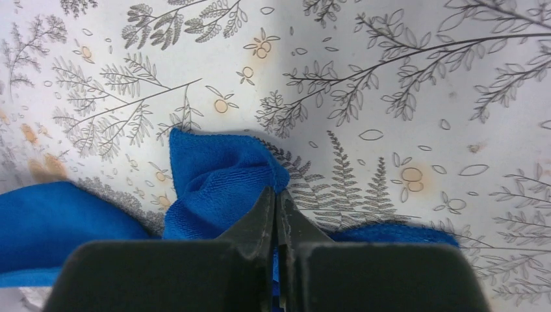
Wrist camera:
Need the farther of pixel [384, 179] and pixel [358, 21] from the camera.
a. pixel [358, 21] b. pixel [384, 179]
b
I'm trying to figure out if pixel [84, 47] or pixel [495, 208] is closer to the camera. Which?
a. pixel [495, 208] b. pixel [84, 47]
a
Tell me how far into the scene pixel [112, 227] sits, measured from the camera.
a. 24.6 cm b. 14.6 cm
a
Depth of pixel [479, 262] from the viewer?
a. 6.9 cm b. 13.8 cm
b
